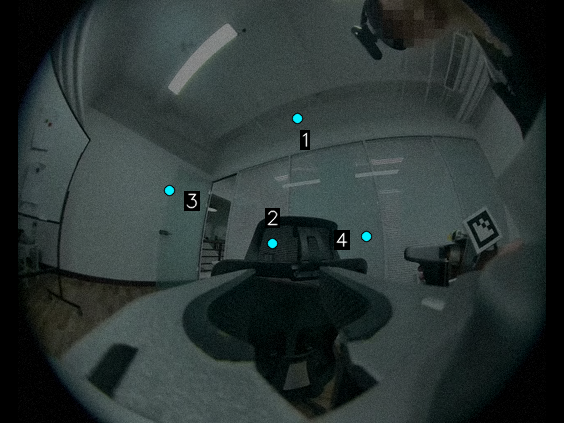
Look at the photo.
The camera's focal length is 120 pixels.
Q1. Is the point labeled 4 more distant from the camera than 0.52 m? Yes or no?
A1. Yes.

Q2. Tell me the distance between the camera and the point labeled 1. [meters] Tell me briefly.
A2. 2.02 m from the camera.

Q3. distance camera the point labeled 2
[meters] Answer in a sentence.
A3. I'd say 0.39 m.

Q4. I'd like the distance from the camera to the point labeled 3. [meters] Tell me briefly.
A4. 1.87 m.

